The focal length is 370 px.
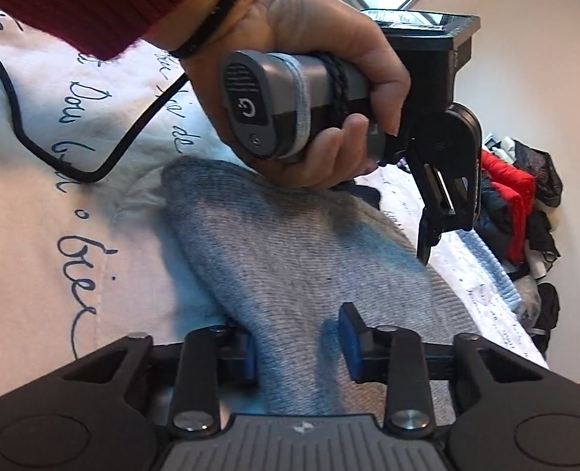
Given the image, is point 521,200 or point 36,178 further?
point 521,200

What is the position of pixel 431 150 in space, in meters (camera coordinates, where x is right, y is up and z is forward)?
(0.089, 0.053, 0.217)

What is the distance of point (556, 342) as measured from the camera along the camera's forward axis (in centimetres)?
186.9

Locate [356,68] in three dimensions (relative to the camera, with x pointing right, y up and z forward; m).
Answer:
(0.031, 0.078, 0.158)

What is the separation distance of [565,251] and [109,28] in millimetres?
2580

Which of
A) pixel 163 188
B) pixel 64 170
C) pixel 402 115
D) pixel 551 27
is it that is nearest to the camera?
pixel 64 170

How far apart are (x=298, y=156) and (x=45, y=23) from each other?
12.2cm

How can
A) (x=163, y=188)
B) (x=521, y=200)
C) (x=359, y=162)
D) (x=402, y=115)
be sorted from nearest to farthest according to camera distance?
(x=163, y=188) < (x=359, y=162) < (x=402, y=115) < (x=521, y=200)

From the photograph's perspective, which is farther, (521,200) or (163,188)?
(521,200)

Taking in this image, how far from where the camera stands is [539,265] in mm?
1700

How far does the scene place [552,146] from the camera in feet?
6.574

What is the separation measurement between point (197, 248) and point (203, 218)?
1.3 cm

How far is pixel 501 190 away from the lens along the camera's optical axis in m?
1.583

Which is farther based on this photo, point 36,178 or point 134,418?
point 36,178

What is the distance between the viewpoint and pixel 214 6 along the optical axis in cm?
12.5

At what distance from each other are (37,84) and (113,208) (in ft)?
0.259

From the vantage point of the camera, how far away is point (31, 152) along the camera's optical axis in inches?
4.31

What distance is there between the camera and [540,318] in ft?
5.685

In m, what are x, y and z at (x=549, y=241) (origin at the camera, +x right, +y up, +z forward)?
(1.434, -0.043, 1.686)

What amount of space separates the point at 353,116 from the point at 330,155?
21 millimetres

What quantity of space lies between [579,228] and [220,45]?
2561 millimetres

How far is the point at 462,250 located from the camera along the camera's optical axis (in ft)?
2.063

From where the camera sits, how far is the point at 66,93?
0.473 feet
